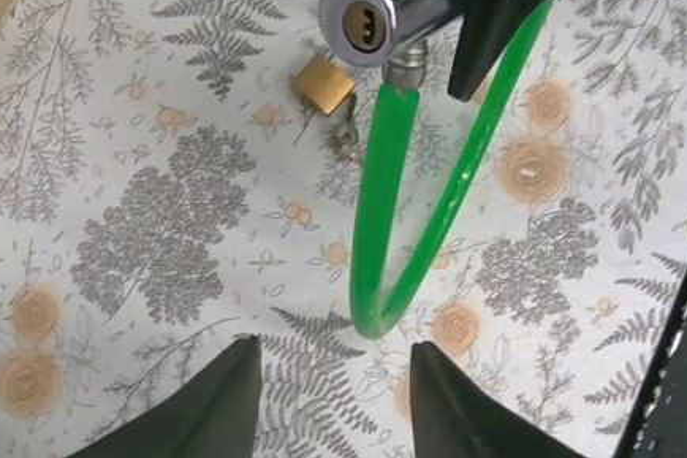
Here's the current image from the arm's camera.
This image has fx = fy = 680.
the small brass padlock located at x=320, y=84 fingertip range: 0.280 metres
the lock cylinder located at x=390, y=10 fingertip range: 0.074 metres
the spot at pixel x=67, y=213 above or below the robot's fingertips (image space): above
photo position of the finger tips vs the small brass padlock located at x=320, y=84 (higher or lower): lower
